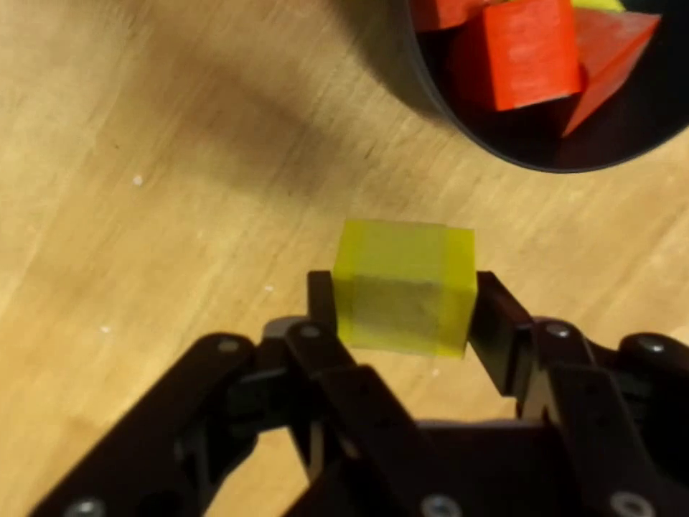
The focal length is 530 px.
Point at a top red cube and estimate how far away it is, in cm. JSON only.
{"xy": [533, 57], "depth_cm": 21.1}
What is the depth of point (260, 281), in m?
0.29
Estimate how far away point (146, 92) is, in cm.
23.7
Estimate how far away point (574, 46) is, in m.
0.21
